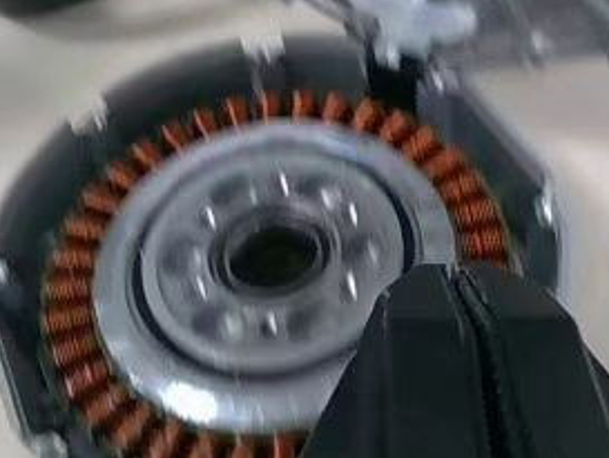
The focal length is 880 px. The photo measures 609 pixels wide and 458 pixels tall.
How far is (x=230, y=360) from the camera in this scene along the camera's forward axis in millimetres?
132

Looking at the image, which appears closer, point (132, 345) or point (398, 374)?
point (398, 374)

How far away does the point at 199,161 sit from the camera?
0.15 metres

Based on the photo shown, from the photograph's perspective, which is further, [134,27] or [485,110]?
[134,27]

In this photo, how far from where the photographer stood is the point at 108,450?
0.431 ft

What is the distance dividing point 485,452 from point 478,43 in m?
0.09

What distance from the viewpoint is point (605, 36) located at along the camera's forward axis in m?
0.13

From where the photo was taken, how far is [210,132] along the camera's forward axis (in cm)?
16.0

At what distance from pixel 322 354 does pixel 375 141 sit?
0.134 ft

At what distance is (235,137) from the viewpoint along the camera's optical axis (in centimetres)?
15.6

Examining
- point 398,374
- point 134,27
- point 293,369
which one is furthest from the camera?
point 134,27

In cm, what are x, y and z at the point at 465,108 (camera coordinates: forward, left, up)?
(15.0, -2.8, 2.1)

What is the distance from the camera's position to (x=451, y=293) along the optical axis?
0.08 m

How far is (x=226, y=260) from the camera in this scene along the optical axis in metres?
0.14

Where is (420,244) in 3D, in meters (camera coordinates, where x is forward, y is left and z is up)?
(0.139, -0.019, -0.002)

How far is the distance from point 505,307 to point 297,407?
0.05 m

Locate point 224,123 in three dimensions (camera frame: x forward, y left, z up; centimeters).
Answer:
(16.4, 1.5, 2.0)

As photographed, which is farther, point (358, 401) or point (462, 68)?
point (462, 68)

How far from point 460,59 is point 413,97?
13mm

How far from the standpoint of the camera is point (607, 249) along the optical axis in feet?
0.51

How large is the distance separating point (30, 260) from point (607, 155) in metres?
0.11

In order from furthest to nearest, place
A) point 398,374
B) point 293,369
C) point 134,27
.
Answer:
point 134,27, point 293,369, point 398,374

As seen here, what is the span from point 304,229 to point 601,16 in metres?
0.06
